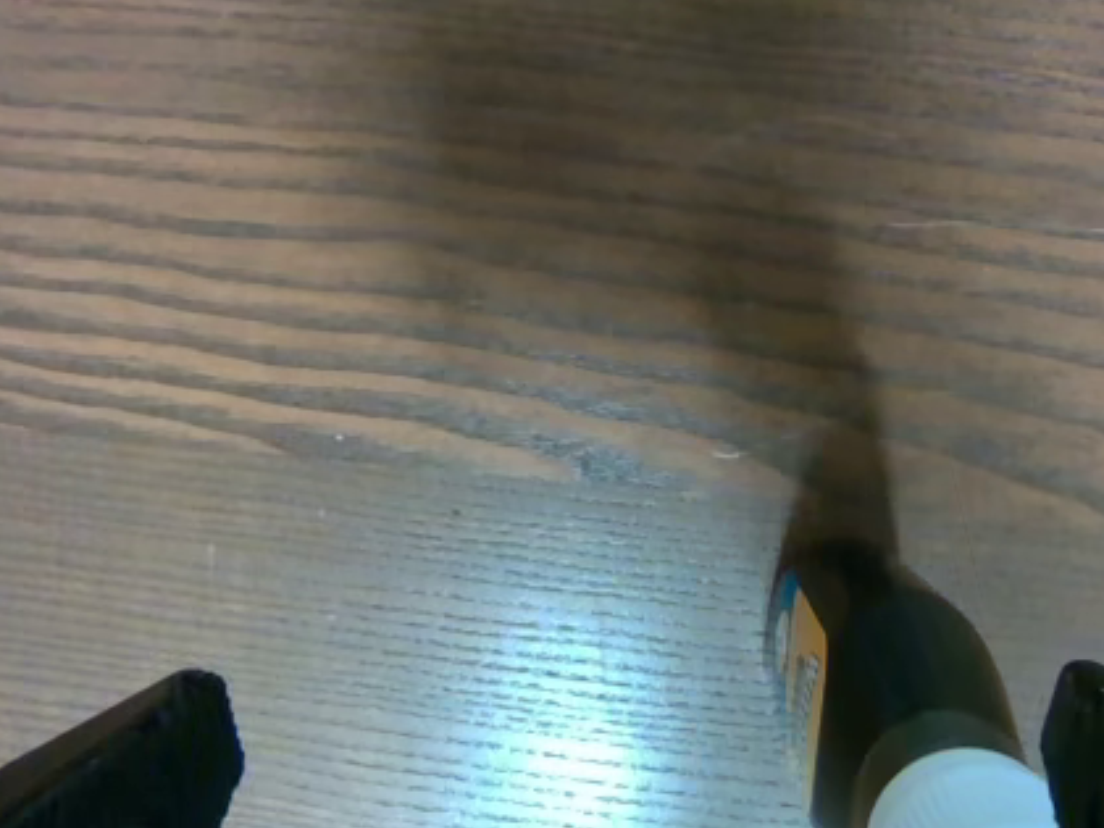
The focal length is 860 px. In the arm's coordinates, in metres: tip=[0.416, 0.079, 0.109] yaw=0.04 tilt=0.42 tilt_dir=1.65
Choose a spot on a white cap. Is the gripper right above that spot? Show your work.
White cap: pixel (966, 816)
Spot straight below the gripper: (624, 524)
Error right in the image ~ 0.044 m
Error up in the image ~ -0.017 m
Image right, in the arm's axes = (cos(yaw), sin(yaw)) = (cos(0.04), sin(0.04)) = (0.999, 0.040)
Image up, in the arm's axes = (-sin(yaw), cos(yaw)) = (-0.040, 0.999)
Move = error right * image right + error up * image up = 0.044 * (0.999, 0.040) + (-0.017) * (-0.040, 0.999) = (0.045, -0.015) m
Target = tip + move = (0.416, 0.079) + (0.045, -0.015) = (0.461, 0.064) m
Length of the move = sqrt(0.045**2 + (-0.015)**2) = 0.047 m
Lined up (within 0.02 m)? 0.047 >= 0.02, so no
